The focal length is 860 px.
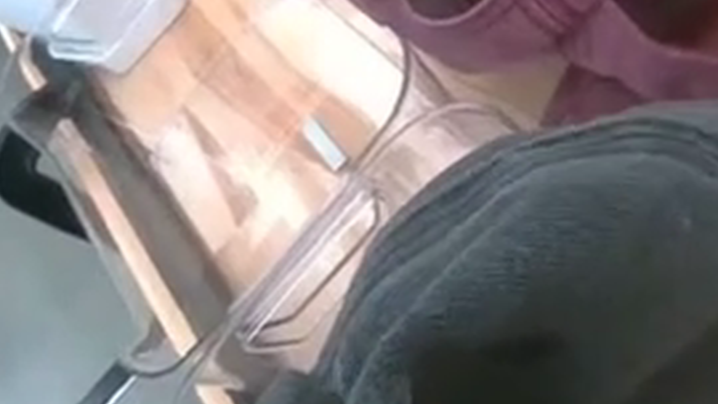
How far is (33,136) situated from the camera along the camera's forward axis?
0.581 meters

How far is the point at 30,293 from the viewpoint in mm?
2030

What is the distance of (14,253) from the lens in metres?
2.126

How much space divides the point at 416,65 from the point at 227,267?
148mm

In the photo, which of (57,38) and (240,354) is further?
(57,38)

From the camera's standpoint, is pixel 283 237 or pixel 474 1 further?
pixel 283 237

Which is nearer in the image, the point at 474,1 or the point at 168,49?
the point at 474,1

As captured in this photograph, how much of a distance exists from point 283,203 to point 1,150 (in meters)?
0.232

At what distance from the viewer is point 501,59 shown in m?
0.321

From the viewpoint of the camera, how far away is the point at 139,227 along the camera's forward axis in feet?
1.658

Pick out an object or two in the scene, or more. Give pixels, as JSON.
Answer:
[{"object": "clear plastic bin", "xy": [291, 134]}]

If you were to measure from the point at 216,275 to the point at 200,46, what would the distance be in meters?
0.163

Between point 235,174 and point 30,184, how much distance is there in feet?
0.613

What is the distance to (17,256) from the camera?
2.114 meters

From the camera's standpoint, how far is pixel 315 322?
1.088ft

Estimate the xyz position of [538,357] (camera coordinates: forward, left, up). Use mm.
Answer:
(115, -24, -21)

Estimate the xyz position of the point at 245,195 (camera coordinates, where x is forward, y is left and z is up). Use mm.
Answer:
(485, 64, 3)

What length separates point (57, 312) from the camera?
194.2cm
